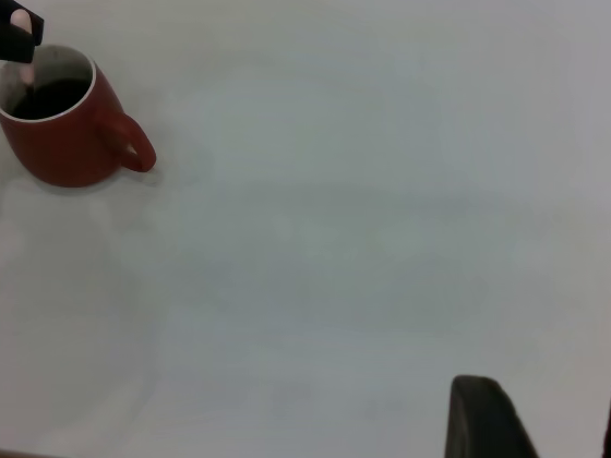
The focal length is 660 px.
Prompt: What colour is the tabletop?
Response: It's a pale, slightly bluish white.

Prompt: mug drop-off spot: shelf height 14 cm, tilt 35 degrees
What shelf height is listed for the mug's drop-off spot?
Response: 14 cm

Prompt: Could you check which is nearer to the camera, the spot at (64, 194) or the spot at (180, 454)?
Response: spot at (180, 454)

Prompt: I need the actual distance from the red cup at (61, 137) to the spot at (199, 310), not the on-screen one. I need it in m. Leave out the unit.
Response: 0.174

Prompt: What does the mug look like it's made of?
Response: It looks like glazed ceramic.

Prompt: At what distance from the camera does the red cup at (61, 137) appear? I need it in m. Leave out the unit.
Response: 0.523

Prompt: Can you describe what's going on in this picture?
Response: A dark red mug with a pale interior sits near the top left corner of a mostly empty, whitish surface. Something black and a small pinkish piece reach over the mug's rim from the left edge. Another dark shape, probably part of the gripper, pokes in at the bottom right.

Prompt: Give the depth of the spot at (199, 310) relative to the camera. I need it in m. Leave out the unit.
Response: 0.519

